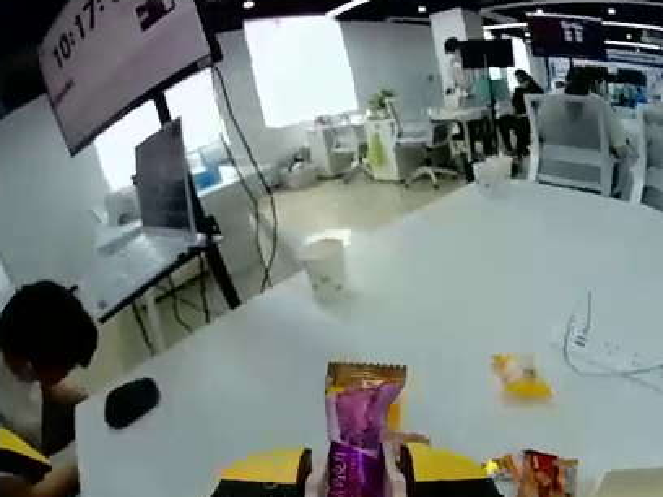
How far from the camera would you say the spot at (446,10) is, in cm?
About 497.0 centimetres from the camera.
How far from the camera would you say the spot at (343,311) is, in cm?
About 52.0 centimetres from the camera.
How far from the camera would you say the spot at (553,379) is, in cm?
About 29.8 centimetres from the camera.
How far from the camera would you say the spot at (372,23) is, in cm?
About 515.8 centimetres from the camera.
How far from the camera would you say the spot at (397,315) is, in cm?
About 47.6 centimetres from the camera.
